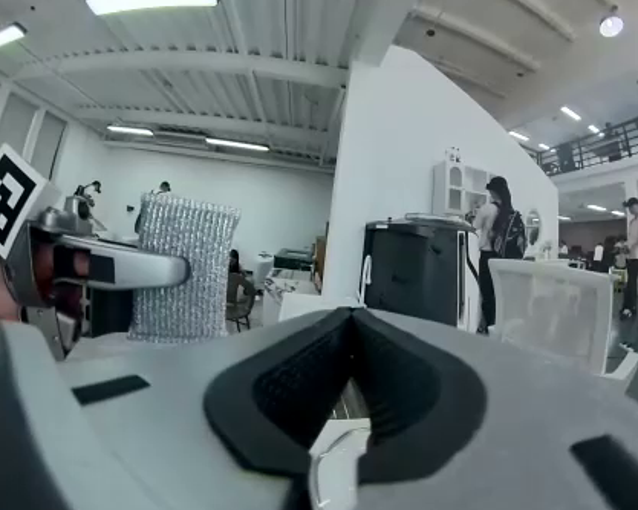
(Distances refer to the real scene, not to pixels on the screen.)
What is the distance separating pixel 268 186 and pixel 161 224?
4812mm

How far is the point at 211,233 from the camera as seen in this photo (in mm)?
199

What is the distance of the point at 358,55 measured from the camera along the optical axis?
142.2 centimetres

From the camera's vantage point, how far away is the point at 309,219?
15.938 ft

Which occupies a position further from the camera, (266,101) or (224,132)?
(224,132)

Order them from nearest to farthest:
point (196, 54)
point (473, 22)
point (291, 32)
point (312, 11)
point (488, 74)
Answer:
point (312, 11) → point (291, 32) → point (196, 54) → point (473, 22) → point (488, 74)

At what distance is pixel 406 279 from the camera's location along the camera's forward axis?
1308 millimetres

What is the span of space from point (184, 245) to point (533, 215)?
14.450ft

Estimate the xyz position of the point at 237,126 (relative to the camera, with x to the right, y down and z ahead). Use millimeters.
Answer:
(-1534, -2206, 3635)

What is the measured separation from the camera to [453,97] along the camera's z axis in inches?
98.10

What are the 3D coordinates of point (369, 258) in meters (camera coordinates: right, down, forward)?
(0.285, 0.023, 1.310)

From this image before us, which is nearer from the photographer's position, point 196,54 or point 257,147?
point 196,54

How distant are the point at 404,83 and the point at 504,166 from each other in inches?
79.64

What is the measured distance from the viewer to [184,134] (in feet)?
13.21

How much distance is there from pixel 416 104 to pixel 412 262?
7.809 ft

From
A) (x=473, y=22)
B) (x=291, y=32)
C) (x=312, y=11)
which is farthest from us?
(x=473, y=22)

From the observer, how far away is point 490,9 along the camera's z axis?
2.22 metres

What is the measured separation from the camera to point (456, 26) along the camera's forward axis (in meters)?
2.83

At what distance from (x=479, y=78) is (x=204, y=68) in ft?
22.49

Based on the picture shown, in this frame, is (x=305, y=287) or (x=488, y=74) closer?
(x=305, y=287)

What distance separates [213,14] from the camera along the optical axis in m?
1.26

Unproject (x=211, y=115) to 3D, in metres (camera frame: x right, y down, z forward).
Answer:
(-2.025, -2.358, 3.504)

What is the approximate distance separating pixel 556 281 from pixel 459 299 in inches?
33.75
